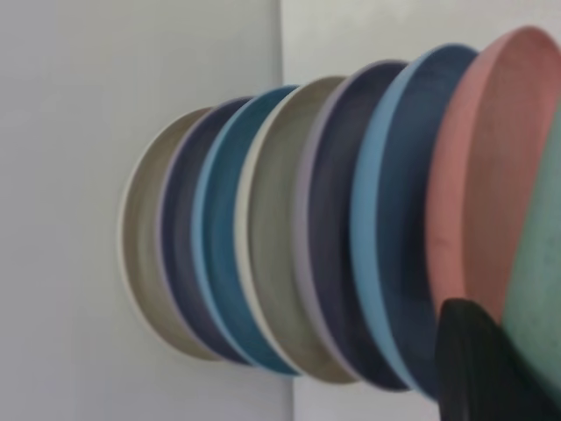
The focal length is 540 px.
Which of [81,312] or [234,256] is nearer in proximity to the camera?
[234,256]

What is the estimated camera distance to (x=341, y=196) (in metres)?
0.27

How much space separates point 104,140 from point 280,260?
219mm

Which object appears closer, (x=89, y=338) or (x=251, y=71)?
(x=89, y=338)

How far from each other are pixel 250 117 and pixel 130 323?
0.21 meters

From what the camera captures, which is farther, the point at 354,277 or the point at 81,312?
the point at 81,312

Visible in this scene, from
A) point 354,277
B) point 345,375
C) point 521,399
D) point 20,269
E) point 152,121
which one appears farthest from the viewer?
point 152,121

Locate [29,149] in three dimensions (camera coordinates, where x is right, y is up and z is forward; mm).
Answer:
(-185, 49, 391)

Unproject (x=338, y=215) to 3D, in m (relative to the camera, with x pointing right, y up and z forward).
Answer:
(0.026, 0.001, 0.268)

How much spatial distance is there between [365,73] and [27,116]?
0.25 m

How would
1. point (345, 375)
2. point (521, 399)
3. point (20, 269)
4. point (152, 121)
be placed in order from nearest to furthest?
point (521, 399)
point (345, 375)
point (20, 269)
point (152, 121)

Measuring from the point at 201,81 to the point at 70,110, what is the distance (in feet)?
0.43

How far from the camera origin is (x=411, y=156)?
0.872ft

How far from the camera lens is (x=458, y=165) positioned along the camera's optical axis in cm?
21.7

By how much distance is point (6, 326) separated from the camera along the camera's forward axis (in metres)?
0.37

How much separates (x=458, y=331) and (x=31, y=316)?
0.35 metres

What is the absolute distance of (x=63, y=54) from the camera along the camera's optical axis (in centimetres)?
41.7

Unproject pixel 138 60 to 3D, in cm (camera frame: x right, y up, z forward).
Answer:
(-12.6, 13.4, 46.2)

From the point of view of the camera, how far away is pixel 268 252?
284 millimetres

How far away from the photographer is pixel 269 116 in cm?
30.5

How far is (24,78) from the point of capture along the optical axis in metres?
0.40

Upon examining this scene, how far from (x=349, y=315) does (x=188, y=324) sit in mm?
116

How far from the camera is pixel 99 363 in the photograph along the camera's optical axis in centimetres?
40.7
